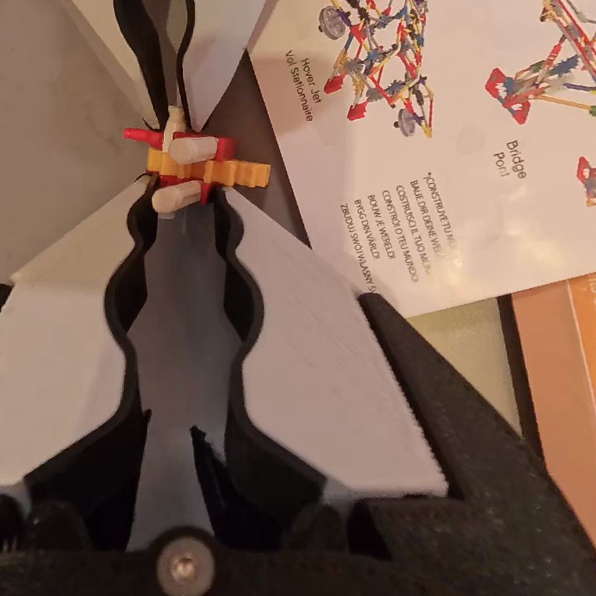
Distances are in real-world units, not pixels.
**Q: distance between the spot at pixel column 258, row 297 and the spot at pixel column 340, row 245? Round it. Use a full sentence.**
Taking depth into account, the spot at pixel column 258, row 297 and the spot at pixel column 340, row 245 are 6 centimeters apart.

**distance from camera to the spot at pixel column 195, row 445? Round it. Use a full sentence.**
The distance from the camera to the spot at pixel column 195, row 445 is 17 centimeters.

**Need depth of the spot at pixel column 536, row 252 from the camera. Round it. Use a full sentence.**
The spot at pixel column 536, row 252 appears at a camera distance of 14 centimeters.

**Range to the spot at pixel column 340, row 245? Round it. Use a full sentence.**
The spot at pixel column 340, row 245 appears at a camera distance of 15 centimeters.

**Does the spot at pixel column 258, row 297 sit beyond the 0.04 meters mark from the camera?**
Yes

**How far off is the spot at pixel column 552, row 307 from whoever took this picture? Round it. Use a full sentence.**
The estimated depth of the spot at pixel column 552, row 307 from the camera is 15 centimeters.

